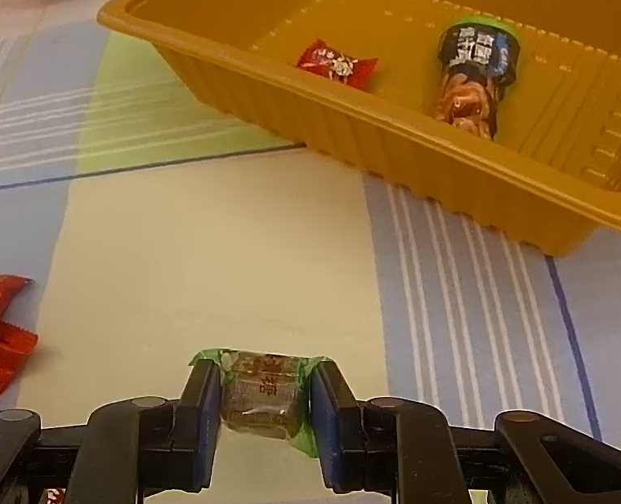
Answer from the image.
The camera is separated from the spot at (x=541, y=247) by 24.0cm.
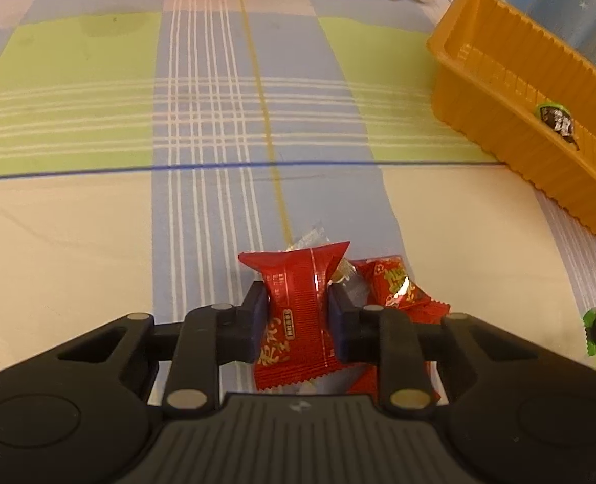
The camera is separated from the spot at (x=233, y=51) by 27.5cm.
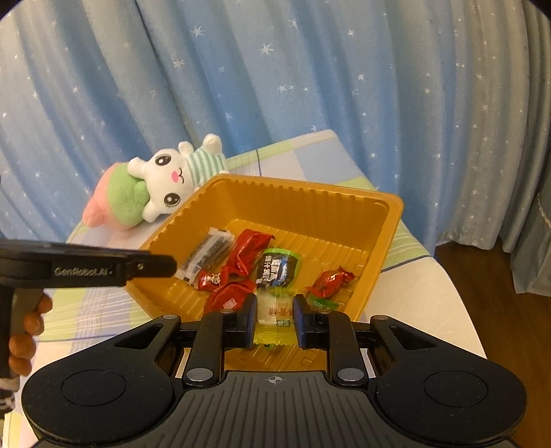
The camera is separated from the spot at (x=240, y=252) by 29.3cm.
